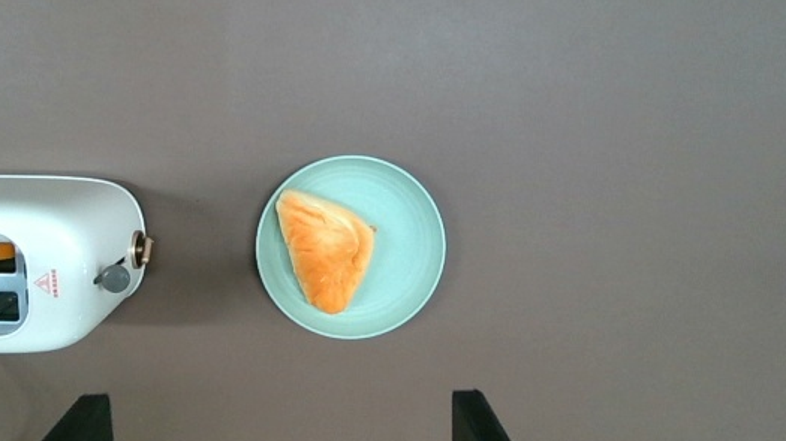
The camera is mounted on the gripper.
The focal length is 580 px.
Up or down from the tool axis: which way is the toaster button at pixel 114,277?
down

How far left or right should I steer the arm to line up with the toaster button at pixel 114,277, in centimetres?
17.1 left

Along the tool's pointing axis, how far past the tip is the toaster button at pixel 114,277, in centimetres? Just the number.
33.0

